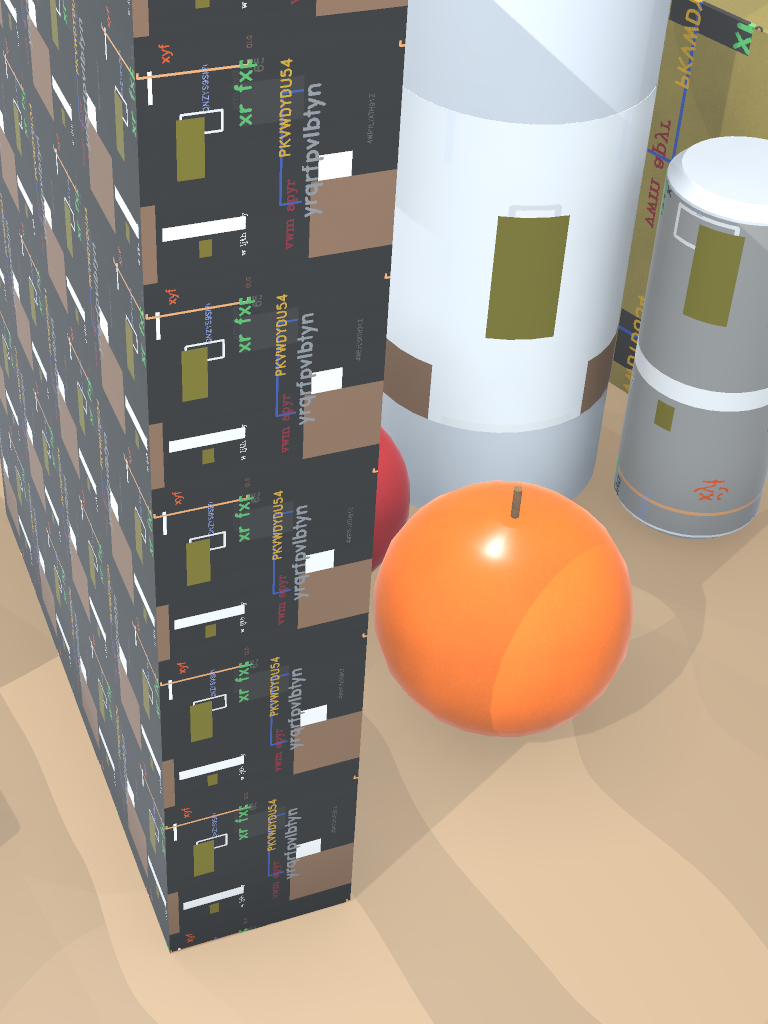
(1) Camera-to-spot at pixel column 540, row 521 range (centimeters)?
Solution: about 51.1 centimetres
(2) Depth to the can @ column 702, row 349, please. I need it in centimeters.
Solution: about 56.9 centimetres
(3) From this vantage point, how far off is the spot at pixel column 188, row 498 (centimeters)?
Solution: about 37.8 centimetres
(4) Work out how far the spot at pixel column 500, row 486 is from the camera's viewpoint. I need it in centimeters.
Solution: about 52.6 centimetres
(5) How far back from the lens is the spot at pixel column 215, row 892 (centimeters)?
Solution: about 46.5 centimetres
